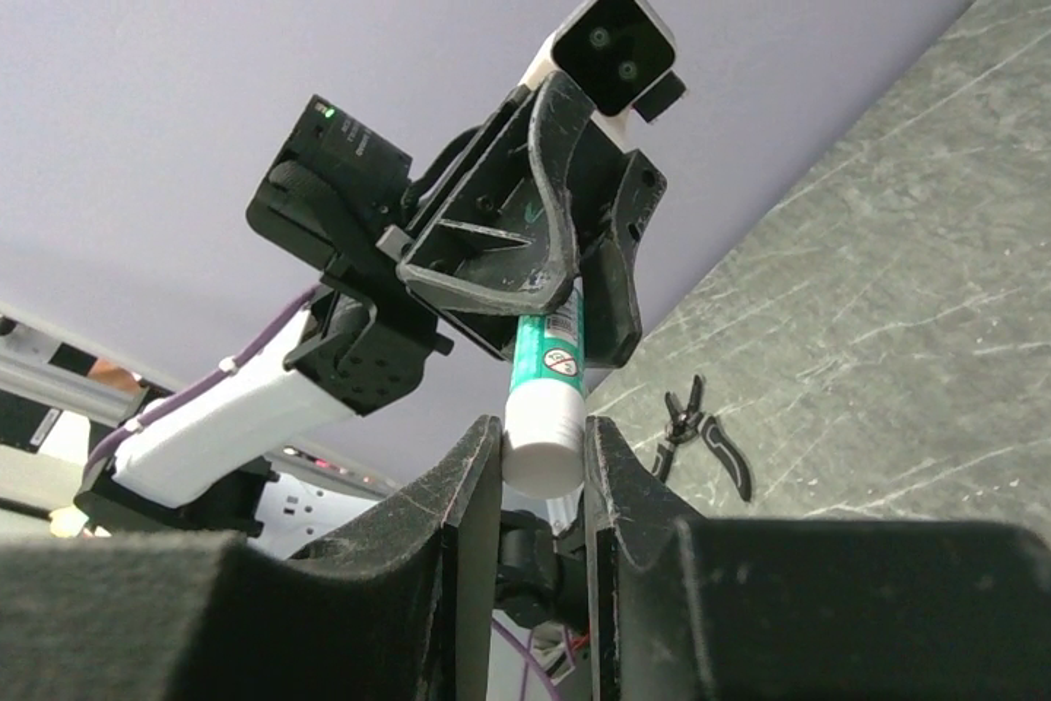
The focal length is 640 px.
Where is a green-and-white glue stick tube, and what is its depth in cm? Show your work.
Location: (546, 409)
Edges: (511, 386), (583, 390)
Size in pixels = √((583 − 511)² + (390 − 386)²) = 72 px
True size ≈ 1.8 cm
Distance from the camera = focal length × true size ÷ size in pixels = 640 × 1.8 ÷ 72 = 16.0 cm
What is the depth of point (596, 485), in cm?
10.3
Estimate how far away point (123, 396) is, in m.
0.734
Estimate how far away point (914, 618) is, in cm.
3.0
